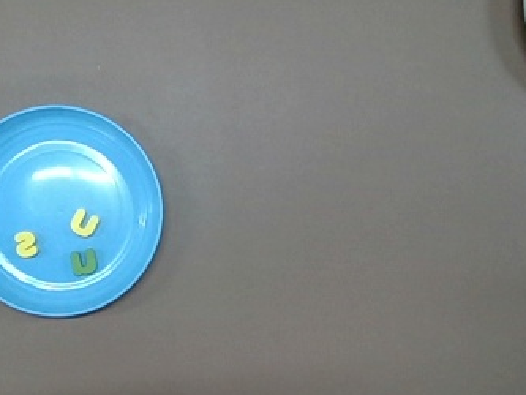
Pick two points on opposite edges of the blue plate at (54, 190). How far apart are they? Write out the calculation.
Real size ≈ 19.9 cm
Opposite edges: (56, 106), (56, 316)
Apparent size = 316 - 106 = 210 px
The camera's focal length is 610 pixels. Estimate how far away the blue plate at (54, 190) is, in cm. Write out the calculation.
Depth = focal length · real size / apparent size = 610 · 19.9 / 210 = 57.8 cm
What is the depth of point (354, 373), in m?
0.622
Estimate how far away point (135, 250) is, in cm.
59.0
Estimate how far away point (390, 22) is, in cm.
61.4
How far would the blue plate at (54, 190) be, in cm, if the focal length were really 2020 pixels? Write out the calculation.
Depth = focal length · real size / apparent size = 2020 · 19.9 / 210 = 191.4 cm
